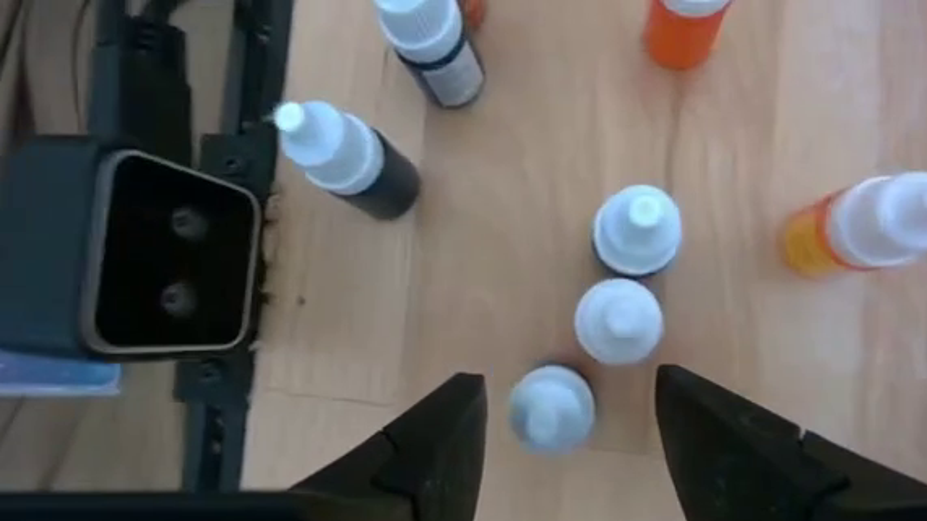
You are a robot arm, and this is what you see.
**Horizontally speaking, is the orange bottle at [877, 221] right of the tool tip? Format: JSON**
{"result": true}

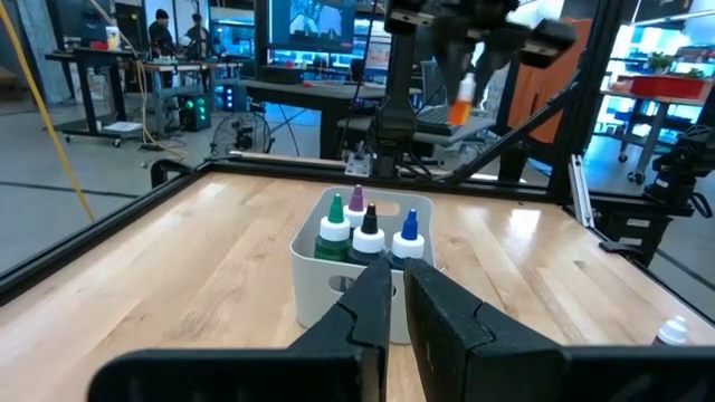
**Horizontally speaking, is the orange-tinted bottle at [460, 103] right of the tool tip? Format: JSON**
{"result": true}

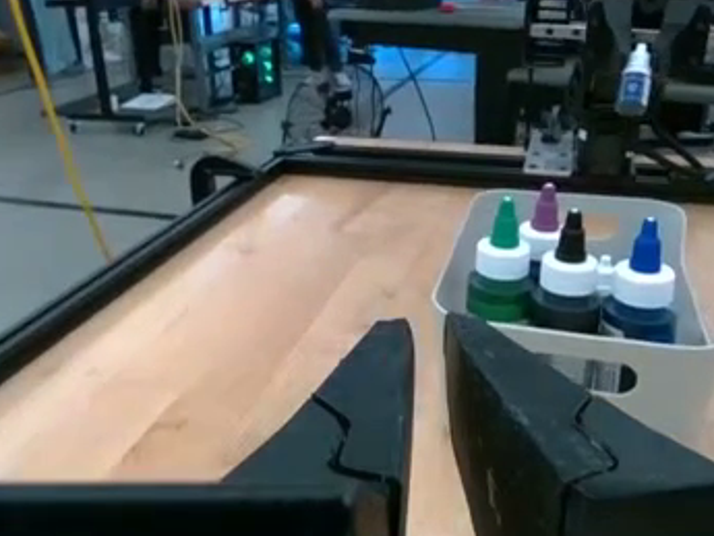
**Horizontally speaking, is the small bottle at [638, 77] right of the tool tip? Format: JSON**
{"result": true}

